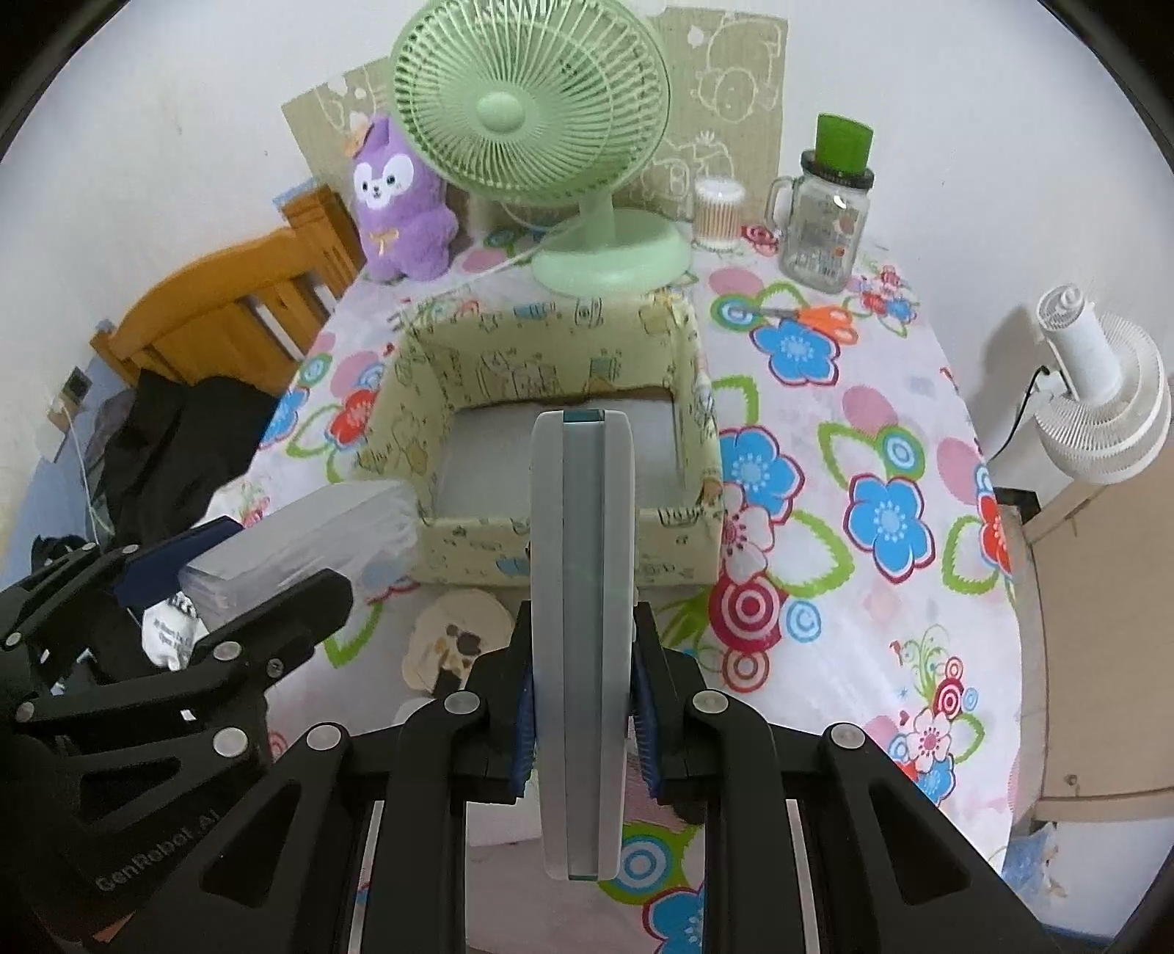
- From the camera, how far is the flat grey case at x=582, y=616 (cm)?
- Maybe 8.6 centimeters.
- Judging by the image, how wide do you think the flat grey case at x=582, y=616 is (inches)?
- 0.8 inches wide.
